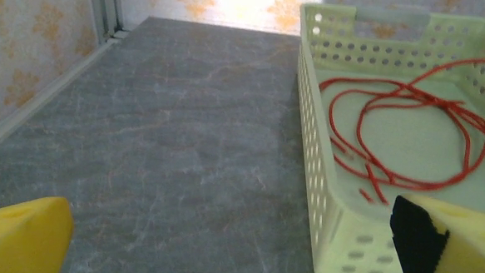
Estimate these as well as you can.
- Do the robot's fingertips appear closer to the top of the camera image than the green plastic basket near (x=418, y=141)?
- No.
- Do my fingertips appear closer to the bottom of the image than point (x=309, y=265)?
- No.
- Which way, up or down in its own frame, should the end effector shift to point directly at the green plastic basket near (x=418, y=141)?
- Down.
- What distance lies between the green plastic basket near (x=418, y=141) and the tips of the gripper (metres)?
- 0.272m.
